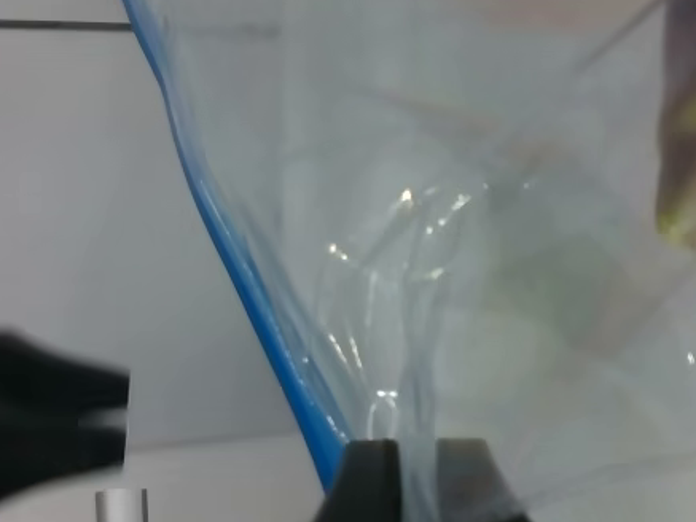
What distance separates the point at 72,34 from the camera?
2.117 ft

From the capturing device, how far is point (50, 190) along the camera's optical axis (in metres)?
0.681

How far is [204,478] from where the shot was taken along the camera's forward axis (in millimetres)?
1360

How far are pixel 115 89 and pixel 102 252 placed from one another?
0.394ft

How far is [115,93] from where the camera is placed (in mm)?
666

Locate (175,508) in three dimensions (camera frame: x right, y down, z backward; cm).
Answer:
(-24.0, 34.7, -137.8)

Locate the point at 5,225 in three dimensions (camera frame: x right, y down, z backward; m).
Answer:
(-0.235, -0.025, -0.683)

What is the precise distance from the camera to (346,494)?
10.0 centimetres

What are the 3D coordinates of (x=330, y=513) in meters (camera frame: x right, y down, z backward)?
(-0.002, 0.025, -0.096)

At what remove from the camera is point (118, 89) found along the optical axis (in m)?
0.666

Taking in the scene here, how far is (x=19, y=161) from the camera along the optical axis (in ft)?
2.193

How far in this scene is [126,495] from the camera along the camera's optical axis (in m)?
1.365

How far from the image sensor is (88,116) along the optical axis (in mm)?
668
